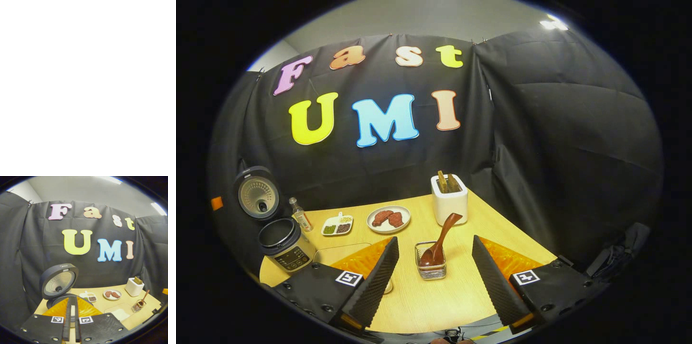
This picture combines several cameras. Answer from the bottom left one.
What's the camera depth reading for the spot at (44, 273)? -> Approx. 280mm
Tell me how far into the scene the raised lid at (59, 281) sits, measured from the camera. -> Approx. 407mm
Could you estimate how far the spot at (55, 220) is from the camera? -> Approx. 792mm
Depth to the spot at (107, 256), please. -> Approx. 900mm
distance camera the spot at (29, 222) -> Approx. 657mm
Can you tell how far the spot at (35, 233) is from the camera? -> Approx. 717mm
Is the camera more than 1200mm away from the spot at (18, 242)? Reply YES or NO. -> NO
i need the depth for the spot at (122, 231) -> Approx. 841mm
